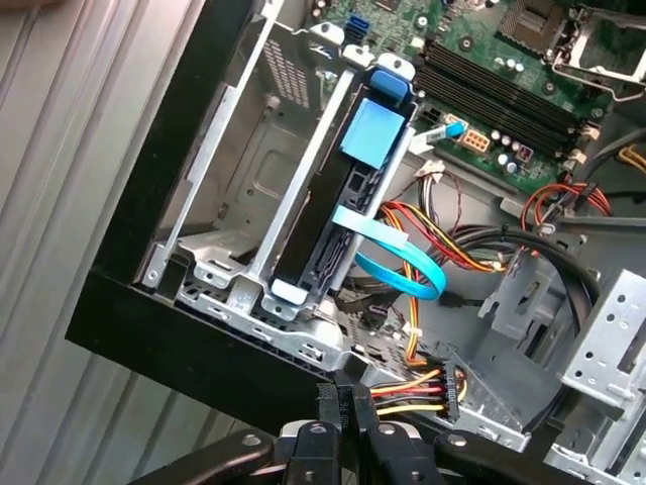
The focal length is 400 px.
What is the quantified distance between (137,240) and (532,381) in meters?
0.249

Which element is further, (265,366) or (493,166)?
(493,166)

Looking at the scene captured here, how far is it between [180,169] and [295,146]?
178 millimetres

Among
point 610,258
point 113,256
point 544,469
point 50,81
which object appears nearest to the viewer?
point 544,469

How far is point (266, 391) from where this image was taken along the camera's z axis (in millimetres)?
177

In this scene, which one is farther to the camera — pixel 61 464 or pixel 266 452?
pixel 61 464

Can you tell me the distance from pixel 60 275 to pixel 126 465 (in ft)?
0.609

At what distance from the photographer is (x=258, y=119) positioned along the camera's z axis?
0.326m

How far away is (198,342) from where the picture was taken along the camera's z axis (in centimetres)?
17.5

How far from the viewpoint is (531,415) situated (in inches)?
9.55

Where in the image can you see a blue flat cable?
(432,273)

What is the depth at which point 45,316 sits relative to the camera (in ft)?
1.164

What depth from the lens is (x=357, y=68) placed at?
18.1 centimetres

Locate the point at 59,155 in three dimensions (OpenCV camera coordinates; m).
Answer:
(-0.228, -0.080, 0.340)

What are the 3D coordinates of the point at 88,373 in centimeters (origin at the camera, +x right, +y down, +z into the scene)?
(-21.4, 11.4, 36.0)

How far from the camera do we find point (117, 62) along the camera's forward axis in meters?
0.332

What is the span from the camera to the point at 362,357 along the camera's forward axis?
0.610 feet

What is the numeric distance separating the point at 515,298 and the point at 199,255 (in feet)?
0.736
